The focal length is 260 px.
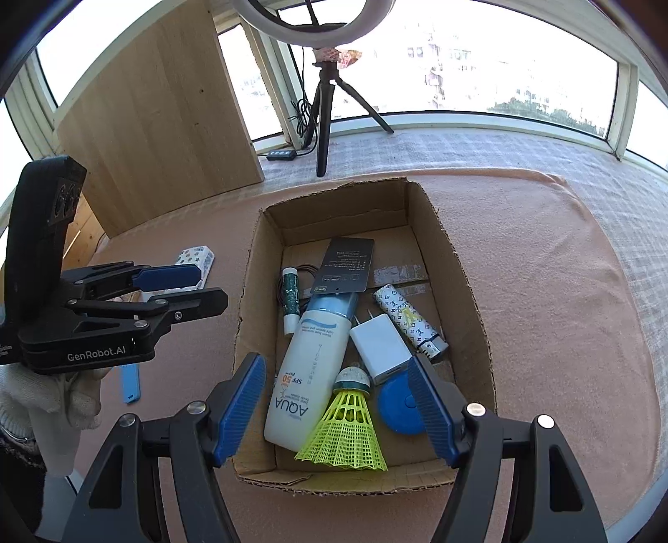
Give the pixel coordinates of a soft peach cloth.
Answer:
(564,293)

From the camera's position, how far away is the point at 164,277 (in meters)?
0.171

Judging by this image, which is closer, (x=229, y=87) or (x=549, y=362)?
(x=549, y=362)

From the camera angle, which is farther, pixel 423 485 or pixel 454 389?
pixel 423 485

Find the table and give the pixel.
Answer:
[564,272]

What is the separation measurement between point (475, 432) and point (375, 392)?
5.40 inches

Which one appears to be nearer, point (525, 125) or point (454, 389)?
point (454, 389)

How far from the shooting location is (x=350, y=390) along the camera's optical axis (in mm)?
177

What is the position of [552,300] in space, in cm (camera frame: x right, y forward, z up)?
(22.7, 19.8, -1.2)

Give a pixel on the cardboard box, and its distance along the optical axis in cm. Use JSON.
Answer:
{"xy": [459, 293], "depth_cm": 17.7}

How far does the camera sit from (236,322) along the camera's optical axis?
0.887ft

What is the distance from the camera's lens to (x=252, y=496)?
166mm

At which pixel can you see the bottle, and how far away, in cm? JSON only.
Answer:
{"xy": [311, 372], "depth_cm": 18.6}

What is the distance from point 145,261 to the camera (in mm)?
396

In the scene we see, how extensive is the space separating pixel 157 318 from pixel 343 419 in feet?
0.423

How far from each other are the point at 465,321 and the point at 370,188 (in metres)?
0.163

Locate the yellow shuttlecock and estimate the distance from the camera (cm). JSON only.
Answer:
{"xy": [347, 430], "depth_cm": 14.6}

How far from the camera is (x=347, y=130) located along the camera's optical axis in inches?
17.99

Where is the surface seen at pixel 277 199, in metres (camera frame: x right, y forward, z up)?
(-0.089, 0.374, 0.139)

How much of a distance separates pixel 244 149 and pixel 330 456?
0.452 metres

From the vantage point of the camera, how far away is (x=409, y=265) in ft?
0.831

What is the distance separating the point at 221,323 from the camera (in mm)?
274
